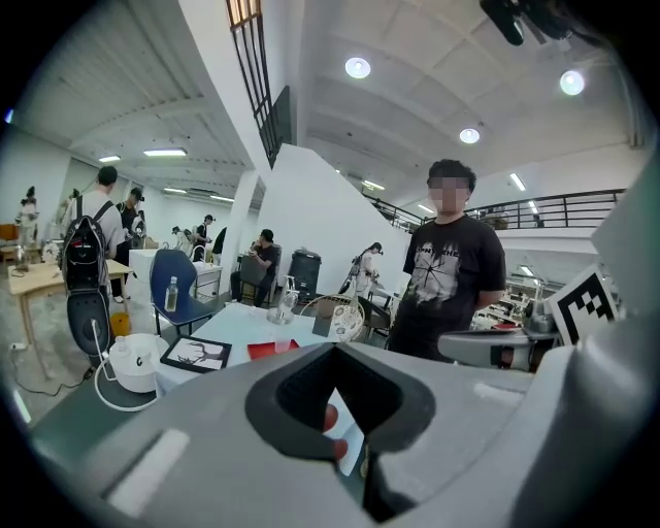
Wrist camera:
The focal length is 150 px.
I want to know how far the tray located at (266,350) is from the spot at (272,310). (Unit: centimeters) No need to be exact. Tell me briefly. My estimate is 31 centimeters.
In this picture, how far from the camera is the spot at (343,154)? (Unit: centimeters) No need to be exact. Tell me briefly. Maybe 525 centimeters.
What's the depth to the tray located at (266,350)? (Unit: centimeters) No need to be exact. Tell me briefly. The depth is 51 centimeters.
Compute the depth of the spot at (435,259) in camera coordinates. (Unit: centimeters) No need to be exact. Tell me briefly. The camera is 62 centimeters from the spot at (435,259).
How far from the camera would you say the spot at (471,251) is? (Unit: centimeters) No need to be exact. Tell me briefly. I'd say 50 centimeters.
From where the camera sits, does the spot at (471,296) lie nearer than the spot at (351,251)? yes
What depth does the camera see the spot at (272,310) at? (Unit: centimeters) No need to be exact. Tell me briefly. The depth is 81 centimeters.
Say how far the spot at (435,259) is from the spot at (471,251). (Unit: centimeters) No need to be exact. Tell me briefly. Close to 16 centimeters.
